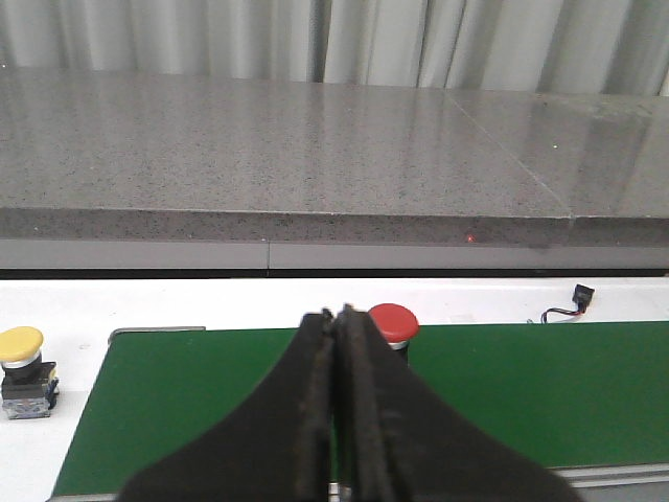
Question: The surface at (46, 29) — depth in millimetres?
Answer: The picture puts the surface at (46, 29) at a depth of 1071 mm.

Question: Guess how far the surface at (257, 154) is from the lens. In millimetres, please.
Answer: Measured from the camera, the surface at (257, 154) is 745 mm away.

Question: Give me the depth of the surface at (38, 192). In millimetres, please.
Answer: From the lens, the surface at (38, 192) is about 590 mm away.

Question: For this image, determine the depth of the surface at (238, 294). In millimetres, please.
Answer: The depth of the surface at (238, 294) is 608 mm.

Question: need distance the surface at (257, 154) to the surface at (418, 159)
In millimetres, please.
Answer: The actual distance between the surface at (257, 154) and the surface at (418, 159) is close to 241 mm.

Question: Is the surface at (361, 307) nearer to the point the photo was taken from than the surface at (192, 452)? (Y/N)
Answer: N

